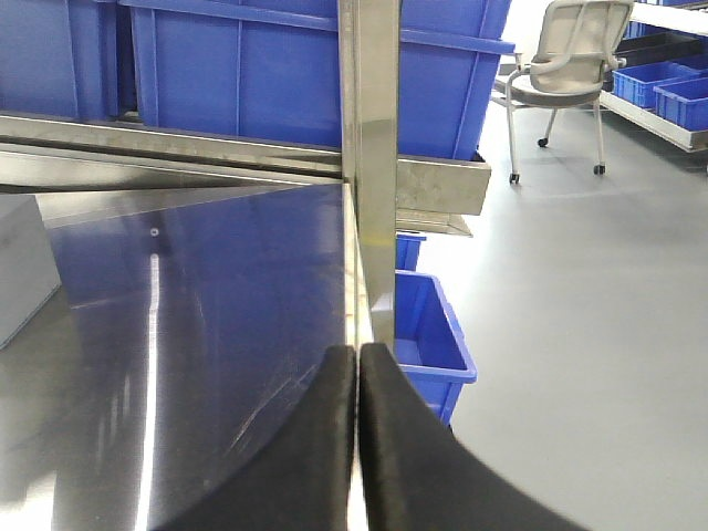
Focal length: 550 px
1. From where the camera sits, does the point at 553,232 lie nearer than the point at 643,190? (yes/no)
yes
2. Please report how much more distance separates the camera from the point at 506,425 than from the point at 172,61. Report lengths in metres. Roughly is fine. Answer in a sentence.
The camera's distance to the point at 506,425 is greater than its distance to the point at 172,61 by 0.7 meters.
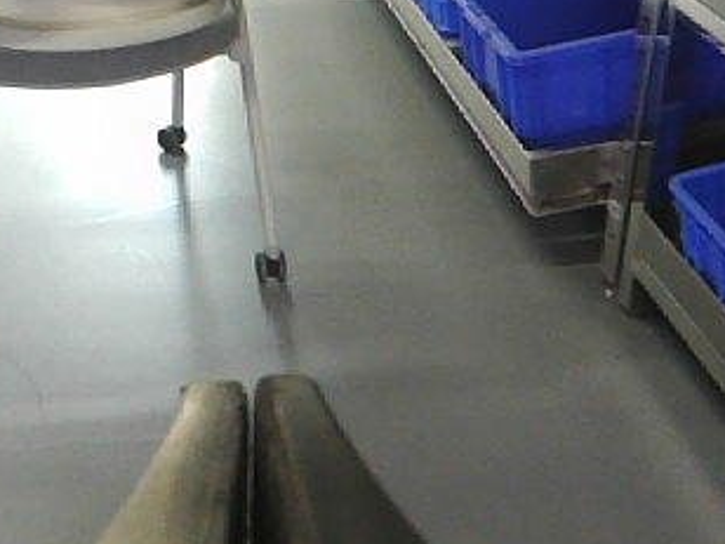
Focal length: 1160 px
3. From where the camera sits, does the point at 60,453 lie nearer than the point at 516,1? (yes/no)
yes
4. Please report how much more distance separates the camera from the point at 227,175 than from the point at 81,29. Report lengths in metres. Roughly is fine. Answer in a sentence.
The camera's distance to the point at 227,175 is greater than its distance to the point at 81,29 by 0.6 meters.
